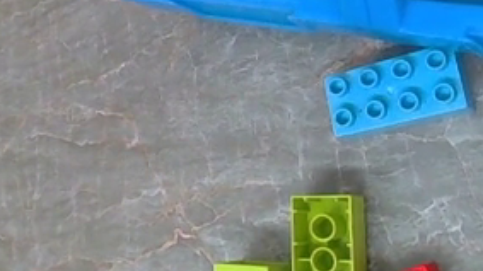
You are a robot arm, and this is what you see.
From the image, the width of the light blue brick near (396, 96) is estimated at 3.1 cm.
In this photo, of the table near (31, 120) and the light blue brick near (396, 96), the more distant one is the table.
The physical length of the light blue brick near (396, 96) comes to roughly 6.4 cm.
